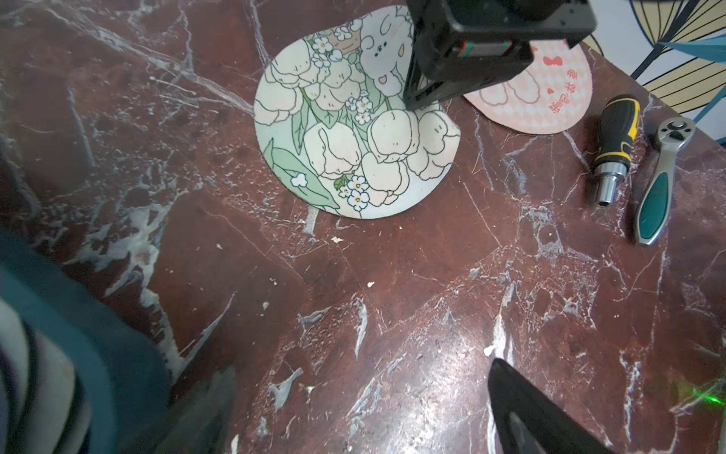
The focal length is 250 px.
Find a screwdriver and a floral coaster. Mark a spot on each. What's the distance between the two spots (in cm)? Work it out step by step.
Screwdriver: pixel (618, 118), depth ≈ 24.5 cm
Floral coaster: pixel (361, 156), depth ≈ 21.5 cm
Gap in the image plane ≈ 25.2 cm
Depth gap = 24.5 - 21.5 = 3.0 cm
Total distance = √(gap in the image plane² + depth gap²) = √(25.2² + 3.0²) = 25.4 cm
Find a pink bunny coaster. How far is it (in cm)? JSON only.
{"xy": [540, 103], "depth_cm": 26.3}
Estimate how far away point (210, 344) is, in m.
0.164
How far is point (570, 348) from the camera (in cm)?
20.3
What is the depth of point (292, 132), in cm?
21.0
